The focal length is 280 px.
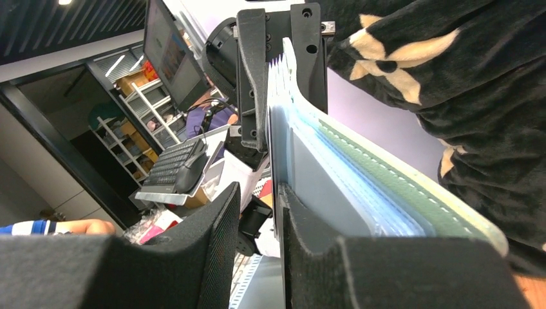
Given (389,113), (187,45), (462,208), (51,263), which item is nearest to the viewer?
(51,263)

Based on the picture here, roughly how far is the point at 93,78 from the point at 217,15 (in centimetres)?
417.1

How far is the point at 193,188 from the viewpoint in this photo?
541 millimetres

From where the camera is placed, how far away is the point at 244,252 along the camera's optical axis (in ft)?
1.693

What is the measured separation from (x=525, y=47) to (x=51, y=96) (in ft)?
16.222

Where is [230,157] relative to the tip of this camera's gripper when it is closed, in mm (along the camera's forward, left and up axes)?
(235, 49, 13)

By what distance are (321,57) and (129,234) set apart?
387.6 cm

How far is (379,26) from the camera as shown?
0.345 meters

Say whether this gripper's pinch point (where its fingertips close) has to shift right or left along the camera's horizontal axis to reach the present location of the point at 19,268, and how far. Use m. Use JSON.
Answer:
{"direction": "left", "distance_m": 0.023}

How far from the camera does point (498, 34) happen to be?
28.2 centimetres

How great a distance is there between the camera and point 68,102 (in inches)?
158.11

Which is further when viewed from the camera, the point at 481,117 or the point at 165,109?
the point at 165,109

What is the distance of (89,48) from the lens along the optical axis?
3920 mm

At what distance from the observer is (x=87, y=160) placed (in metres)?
3.973

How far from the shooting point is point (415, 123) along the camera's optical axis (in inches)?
22.71

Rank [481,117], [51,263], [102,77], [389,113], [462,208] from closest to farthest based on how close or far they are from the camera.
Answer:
[51,263]
[462,208]
[481,117]
[389,113]
[102,77]

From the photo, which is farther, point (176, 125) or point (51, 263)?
point (176, 125)

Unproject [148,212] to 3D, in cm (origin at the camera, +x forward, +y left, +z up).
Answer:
(408.1, 180.4, -88.4)

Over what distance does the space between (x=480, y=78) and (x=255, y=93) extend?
28.8 centimetres

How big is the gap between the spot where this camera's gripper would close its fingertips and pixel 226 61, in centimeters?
18.5

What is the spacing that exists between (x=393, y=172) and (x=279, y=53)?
145mm

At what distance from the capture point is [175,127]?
168.29 inches

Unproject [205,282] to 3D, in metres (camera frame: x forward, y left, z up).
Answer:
(0.072, 0.017, -0.034)

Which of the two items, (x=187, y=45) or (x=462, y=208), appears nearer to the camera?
(x=462, y=208)

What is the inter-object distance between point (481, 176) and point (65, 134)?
15.681ft

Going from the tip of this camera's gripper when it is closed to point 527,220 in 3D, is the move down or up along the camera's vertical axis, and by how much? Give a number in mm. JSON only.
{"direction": "down", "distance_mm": 72}

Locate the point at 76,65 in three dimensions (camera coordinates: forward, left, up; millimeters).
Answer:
(3786, 2679, 1201)
